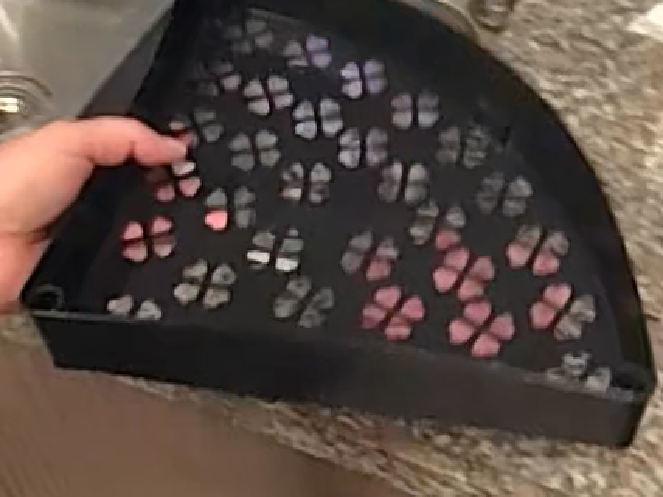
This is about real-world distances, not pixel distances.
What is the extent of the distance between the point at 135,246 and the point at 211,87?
0.11 m

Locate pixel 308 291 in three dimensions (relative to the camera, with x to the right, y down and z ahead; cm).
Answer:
(-1.1, 2.0, 46.8)

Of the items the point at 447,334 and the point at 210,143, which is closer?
the point at 447,334

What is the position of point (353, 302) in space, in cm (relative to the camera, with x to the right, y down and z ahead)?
(1.0, 2.5, 46.5)

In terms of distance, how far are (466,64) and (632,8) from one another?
0.38 metres

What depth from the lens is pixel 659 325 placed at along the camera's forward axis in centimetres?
65.3

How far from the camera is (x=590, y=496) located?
58.7cm

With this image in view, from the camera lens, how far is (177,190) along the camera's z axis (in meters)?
0.51

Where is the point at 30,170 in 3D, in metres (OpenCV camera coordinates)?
(-0.129, -0.034, 0.435)

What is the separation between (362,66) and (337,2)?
1.85 inches

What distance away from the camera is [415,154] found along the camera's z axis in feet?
1.71

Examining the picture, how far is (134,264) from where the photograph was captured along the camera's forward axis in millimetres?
482

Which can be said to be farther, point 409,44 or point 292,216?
point 409,44

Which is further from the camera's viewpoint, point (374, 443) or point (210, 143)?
point (374, 443)

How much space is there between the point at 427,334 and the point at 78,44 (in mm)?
832

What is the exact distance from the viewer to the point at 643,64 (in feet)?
2.65

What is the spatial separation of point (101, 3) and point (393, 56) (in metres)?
0.66

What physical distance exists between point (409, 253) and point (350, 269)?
0.100 ft

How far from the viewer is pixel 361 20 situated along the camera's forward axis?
22.73 inches

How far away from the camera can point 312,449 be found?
2.069ft

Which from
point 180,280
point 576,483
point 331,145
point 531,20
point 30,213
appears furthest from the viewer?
point 531,20

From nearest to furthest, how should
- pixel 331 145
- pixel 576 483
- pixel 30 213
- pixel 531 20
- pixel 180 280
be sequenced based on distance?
pixel 30 213
pixel 180 280
pixel 331 145
pixel 576 483
pixel 531 20

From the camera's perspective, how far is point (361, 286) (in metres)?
0.47
